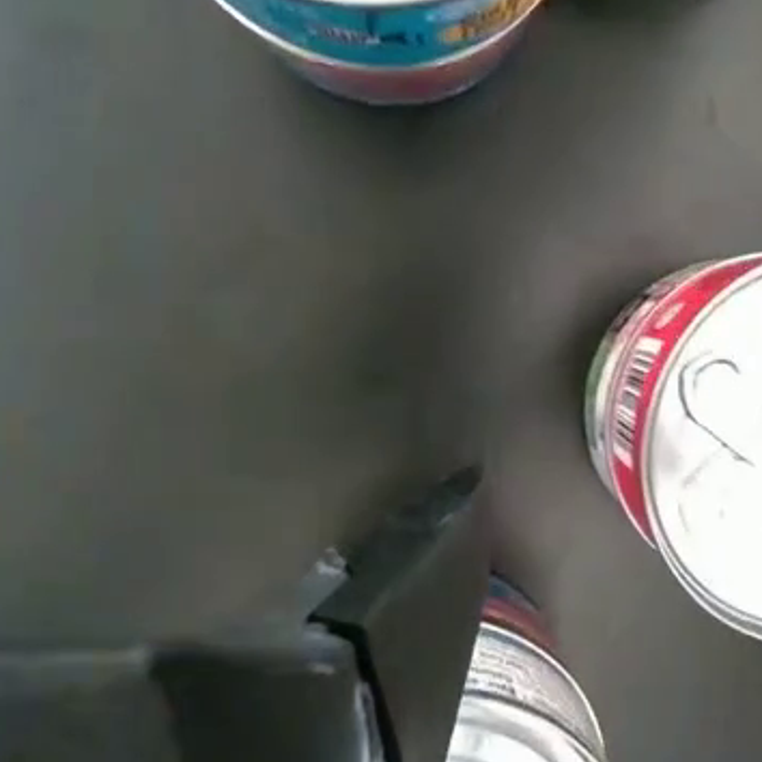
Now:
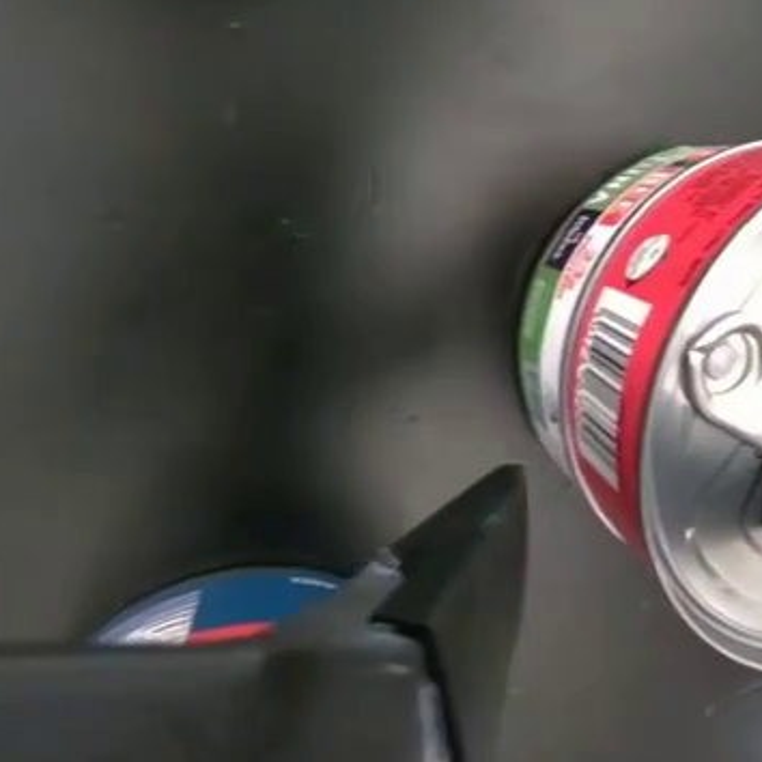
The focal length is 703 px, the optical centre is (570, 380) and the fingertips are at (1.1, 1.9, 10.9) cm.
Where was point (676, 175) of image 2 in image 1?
[700, 277]
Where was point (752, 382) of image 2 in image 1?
[735, 403]
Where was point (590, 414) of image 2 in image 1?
[621, 419]
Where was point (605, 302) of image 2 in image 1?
[640, 345]
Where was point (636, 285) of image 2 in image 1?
[659, 332]
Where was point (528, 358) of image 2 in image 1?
[590, 396]
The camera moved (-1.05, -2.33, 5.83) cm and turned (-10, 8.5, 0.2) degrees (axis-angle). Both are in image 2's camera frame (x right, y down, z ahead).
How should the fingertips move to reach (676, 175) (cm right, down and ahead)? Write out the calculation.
In image 1: (700, 277)
Lens distortion: small
Corrected for the turn = (700, 277) rotated by (10, -8.5, -0.2) degrees = (597, 149)
Disparity in x = 597 - 676 = -79 px
Pixels from centre = 597 - 570 = 27 px
Depth = (focal length * move right - pixels from centre * move ahead) / disparity = (703 * (-1.05) - 27 * 5.83) / (-79) = (-738.15 - 157.41) / (-79) = -895.56 / (-79) = 11.3 cm
Right of the camera = (x - centre x) * depth / focal length = (676 - 570) * 11.3 / 703 = 1.7 cm
Down from the camera = (y - centre y) * depth / focal length = (175 - 380) * 11.3 / 703 = -3.3 cm
Offset = (right, down, depth) - fingertips = (1.7, -3.3, 11.3) - (1.1, 1.9, 10.9) = (0.6, -5.2, 0.4) cm
Between the fingers? no
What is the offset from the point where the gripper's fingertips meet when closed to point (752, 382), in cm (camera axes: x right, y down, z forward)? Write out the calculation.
In image 1: (735, 403)
Lens distortion: small
Corrected for the turn = (735, 403) rotated by (10, -8.5, -0.2) degrees = (629, 280)
Disparity in x = 629 - 752 = -123 px
Pixels from centre = 629 - 570 = 59 px
Depth = (focal length * move right - pixels from centre * move ahead) / disparity = (703 * (-1.05) - 59 * 5.83) / (-123) = (-738.15 - 343.97) / (-123) = -1082.12 / (-123) = 8.8 cm
Right of the camera = (x - centre x) * depth / focal length = (752 - 570) * 8.8 / 703 = 2.3 cm
Down from the camera = (y - centre y) * depth / focal length = (382 - 380) * 8.8 / 703 = 0.0 cm
Offset = (right, down, depth) - fingertips = (2.3, 0.0, 8.8) - (1.1, 1.9, 10.9) = (1.2, -1.9, -2.1) cm
Between the fingers? no
